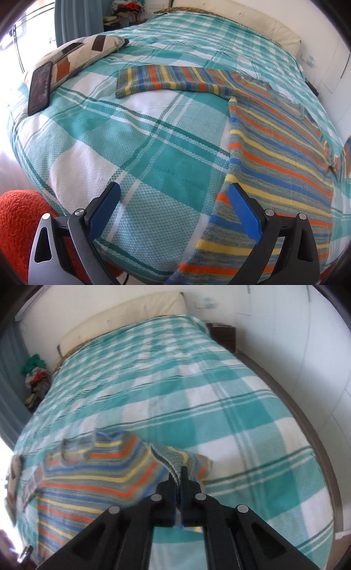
From the lens, the small striped knit sweater at (274,140) is about 20.3 cm away.
From the lens, the teal plaid bedspread at (140,149) is about 16.0 cm away.
From the lens, the patterned pillow at (83,52) is about 26.6 cm away.
From the lens, pixel (87,169) is about 12.3 cm away.
From the lens, pixel (173,72) is about 27.7 cm away.
